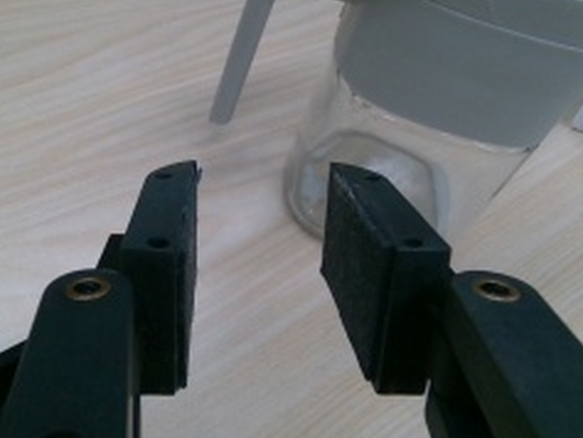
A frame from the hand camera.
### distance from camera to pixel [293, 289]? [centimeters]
20.0 centimeters

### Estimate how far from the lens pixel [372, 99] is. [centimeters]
17.6 centimeters

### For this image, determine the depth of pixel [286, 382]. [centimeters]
17.6 centimeters

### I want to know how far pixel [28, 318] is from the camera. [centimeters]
16.3 centimeters

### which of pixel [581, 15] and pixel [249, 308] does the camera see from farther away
Pixel [249, 308]

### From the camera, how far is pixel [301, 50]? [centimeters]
30.6 centimeters

